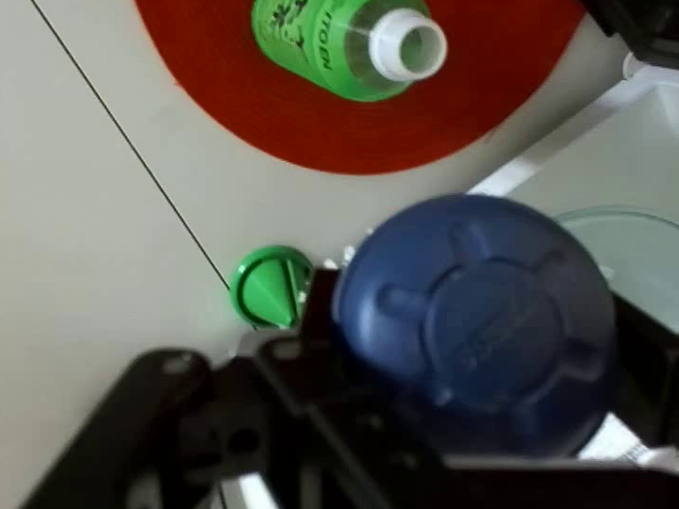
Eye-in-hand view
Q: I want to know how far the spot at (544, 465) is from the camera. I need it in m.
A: Around 0.099 metres.
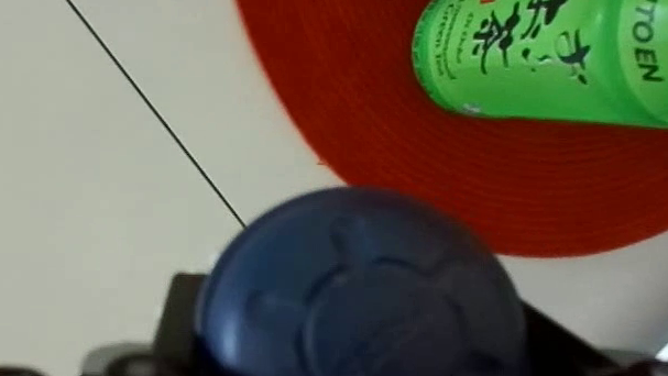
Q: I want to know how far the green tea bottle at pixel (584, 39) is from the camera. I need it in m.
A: Around 0.289 metres.
